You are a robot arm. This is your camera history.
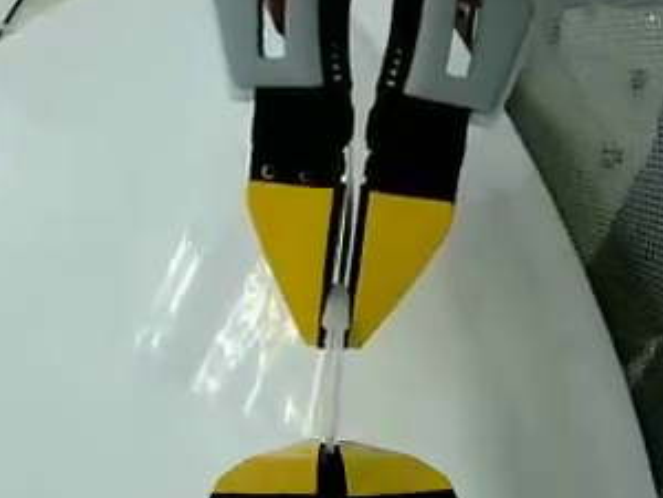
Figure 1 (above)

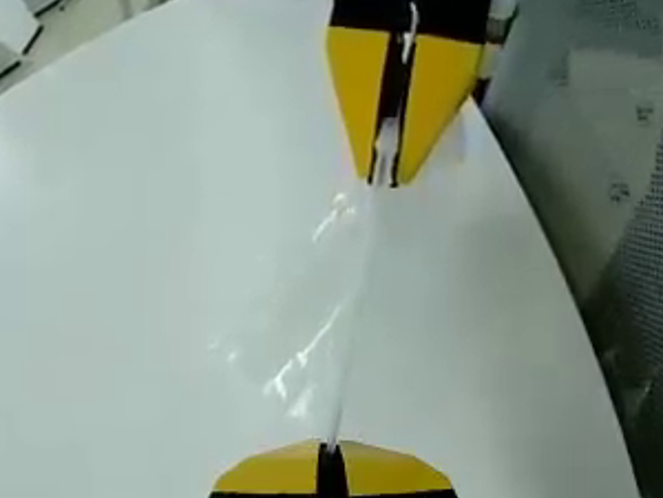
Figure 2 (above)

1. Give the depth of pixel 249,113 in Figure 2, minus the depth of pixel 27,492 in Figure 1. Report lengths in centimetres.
19.7 cm.
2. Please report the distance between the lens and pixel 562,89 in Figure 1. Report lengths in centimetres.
Roughly 24.5 cm.
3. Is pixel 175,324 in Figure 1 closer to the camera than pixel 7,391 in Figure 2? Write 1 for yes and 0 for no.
1
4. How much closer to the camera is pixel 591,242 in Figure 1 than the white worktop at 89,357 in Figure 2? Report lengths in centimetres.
8.5 cm.
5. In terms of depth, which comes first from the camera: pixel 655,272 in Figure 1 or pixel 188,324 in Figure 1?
Pixel 655,272 in Figure 1.
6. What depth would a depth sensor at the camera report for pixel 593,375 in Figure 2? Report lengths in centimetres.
Roughly 22.6 cm.
